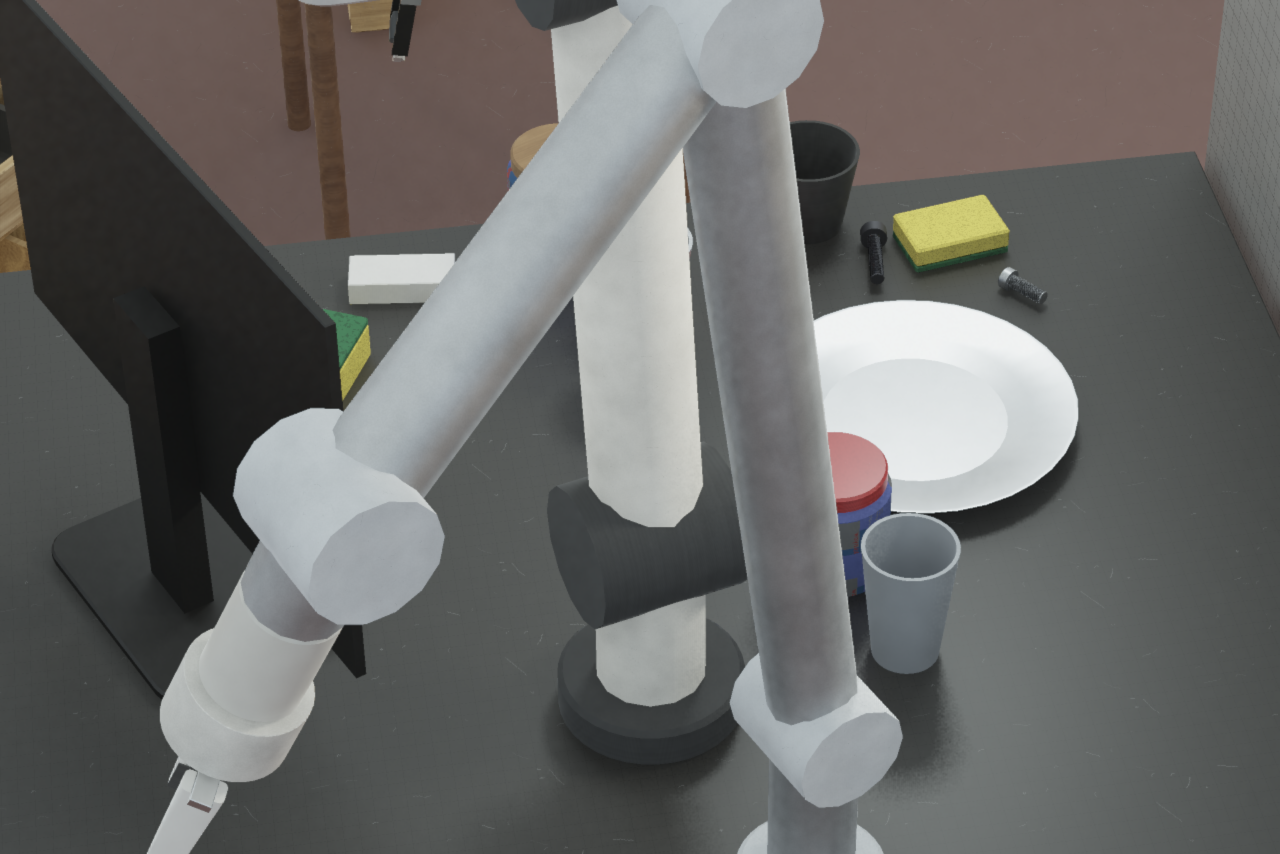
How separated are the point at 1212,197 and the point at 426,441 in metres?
1.37

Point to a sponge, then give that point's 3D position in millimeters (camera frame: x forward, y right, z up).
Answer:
(950, 233), at (2976, 263, 164)

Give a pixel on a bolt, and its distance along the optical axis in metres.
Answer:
(1021,285), 2.939 metres

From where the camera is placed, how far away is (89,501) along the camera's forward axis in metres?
2.77

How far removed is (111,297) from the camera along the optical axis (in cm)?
260.8

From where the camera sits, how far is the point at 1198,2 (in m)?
4.37

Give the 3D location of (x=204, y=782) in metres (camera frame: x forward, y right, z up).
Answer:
(1.952, -0.242, -0.197)

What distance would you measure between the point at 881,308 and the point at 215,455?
640mm

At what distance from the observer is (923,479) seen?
2.77m

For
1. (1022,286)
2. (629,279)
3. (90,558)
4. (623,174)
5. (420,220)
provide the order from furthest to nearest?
(420,220), (1022,286), (90,558), (629,279), (623,174)

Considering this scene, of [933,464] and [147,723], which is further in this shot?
[933,464]

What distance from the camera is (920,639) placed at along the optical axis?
8.491 feet

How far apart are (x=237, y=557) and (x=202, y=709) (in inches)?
30.79

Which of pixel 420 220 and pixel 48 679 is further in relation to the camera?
pixel 420 220

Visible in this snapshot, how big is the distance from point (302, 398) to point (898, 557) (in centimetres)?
51.6

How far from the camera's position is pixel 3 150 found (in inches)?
150.27

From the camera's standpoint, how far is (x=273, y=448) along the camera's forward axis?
6.055ft

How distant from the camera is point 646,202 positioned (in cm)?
228.9

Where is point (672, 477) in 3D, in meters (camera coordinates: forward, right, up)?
(2.417, 0.022, -0.035)
